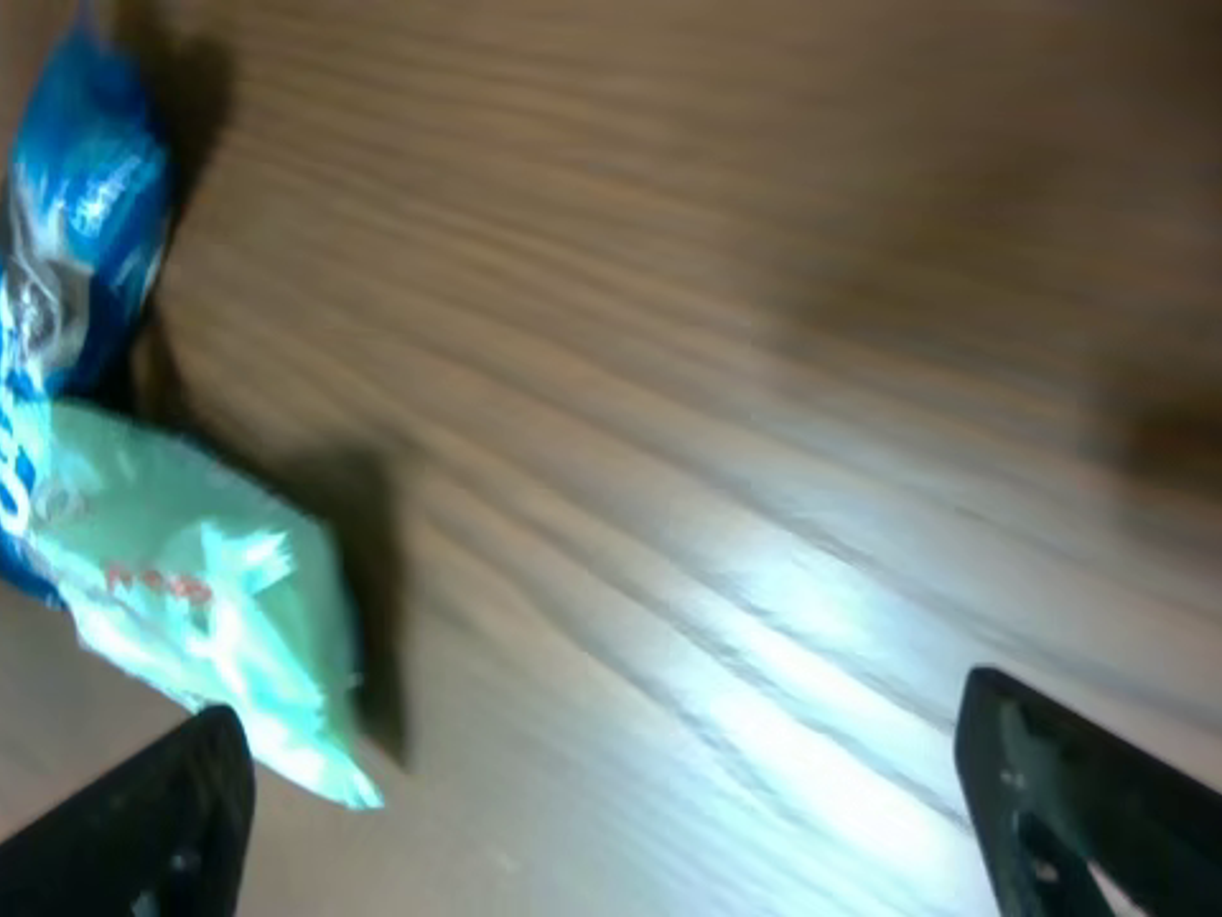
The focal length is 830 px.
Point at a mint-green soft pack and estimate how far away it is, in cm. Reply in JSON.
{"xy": [189, 564], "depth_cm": 19.2}
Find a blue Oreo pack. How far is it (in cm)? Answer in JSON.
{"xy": [82, 215], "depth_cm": 19.8}
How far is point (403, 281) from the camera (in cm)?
18.0
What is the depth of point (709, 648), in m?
0.155
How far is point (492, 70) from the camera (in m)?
0.157
